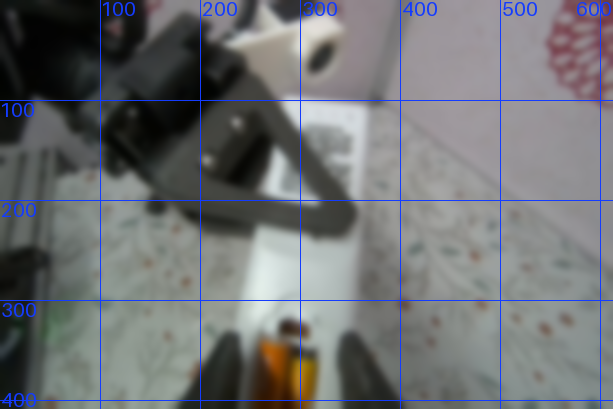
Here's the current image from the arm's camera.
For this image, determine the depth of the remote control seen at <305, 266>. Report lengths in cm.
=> 11.7
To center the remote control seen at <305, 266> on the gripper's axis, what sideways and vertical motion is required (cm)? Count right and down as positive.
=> +0.8, -0.7
